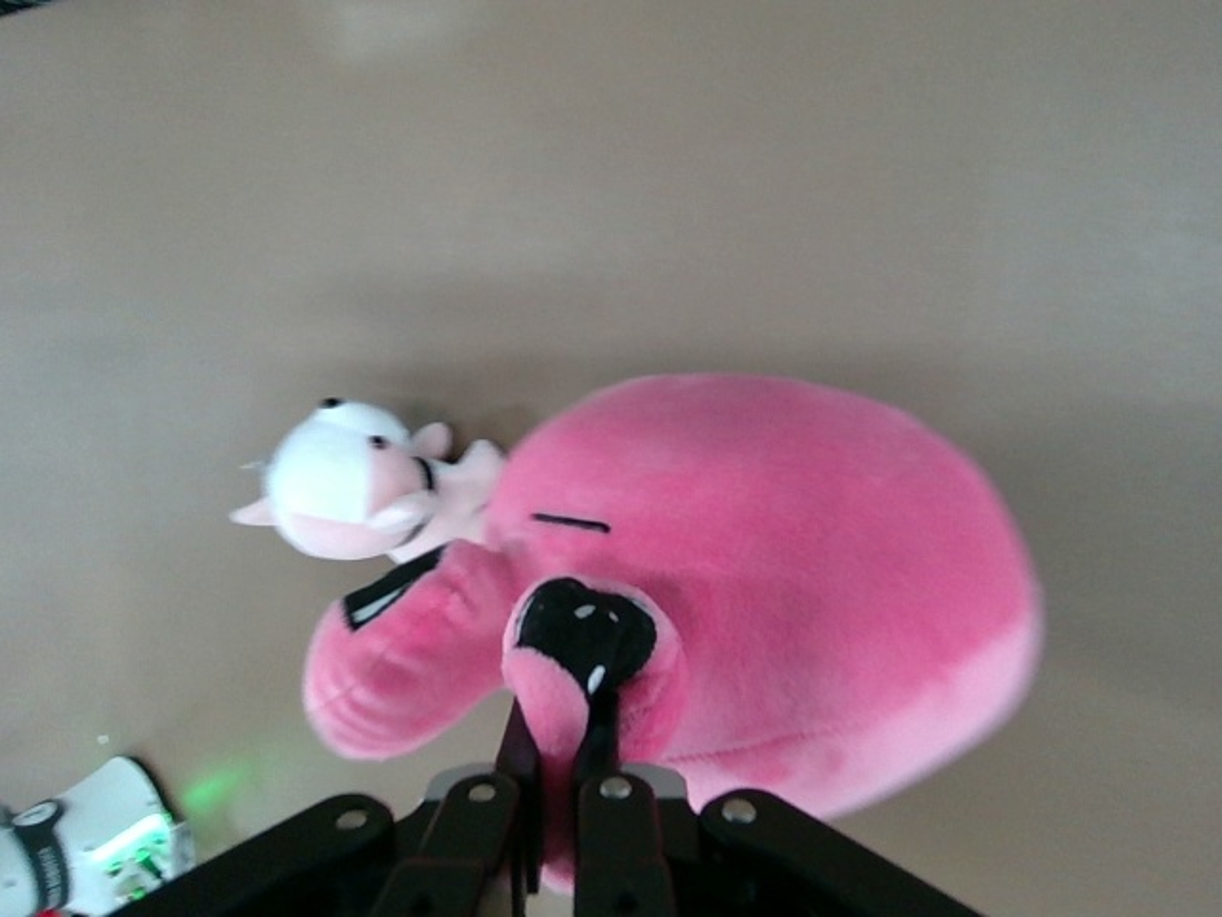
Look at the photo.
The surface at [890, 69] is 0.0 centimeters above the floor.
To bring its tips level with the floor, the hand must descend 35.1 centimeters.
